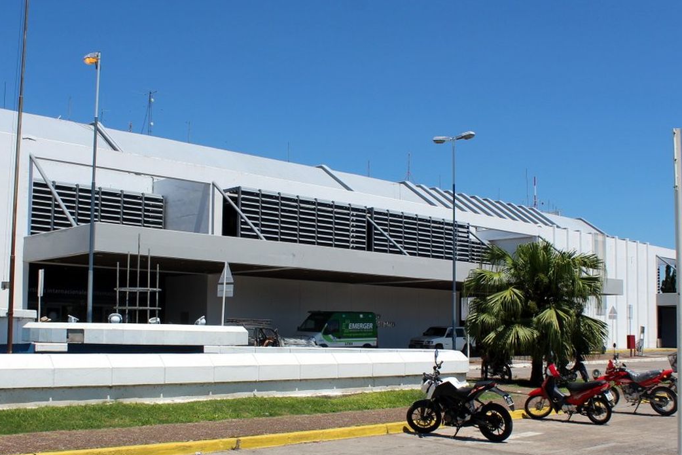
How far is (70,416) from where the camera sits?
1299cm

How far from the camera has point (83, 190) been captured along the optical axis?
34335 mm

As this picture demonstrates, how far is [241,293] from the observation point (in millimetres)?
40641

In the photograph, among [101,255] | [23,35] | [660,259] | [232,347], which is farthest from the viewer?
[660,259]

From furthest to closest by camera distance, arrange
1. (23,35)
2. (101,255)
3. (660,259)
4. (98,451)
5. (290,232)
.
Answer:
(660,259), (290,232), (101,255), (23,35), (98,451)

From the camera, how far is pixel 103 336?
1861cm

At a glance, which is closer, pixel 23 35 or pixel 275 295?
pixel 23 35

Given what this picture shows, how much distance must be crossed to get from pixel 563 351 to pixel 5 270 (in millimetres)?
20890

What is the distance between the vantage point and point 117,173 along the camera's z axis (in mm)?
36200

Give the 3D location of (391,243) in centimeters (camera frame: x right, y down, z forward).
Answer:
(269, 86, 4402)

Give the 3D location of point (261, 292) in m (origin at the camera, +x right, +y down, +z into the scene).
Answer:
(-4.06, 3.35, 41.56)

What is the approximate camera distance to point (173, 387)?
51.8 feet

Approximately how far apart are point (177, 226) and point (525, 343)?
1956cm

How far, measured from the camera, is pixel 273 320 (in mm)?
42001

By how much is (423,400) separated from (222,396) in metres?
4.49

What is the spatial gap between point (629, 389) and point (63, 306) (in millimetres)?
27178

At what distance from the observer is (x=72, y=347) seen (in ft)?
59.8

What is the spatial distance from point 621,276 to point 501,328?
42.2 metres

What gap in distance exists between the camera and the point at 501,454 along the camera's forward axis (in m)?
12.2

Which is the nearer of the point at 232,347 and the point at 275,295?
the point at 232,347

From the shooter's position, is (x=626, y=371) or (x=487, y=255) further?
(x=487, y=255)

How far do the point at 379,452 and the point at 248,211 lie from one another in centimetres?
2635

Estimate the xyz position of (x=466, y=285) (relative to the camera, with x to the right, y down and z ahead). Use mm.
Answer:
(3859, 1791, 25031)
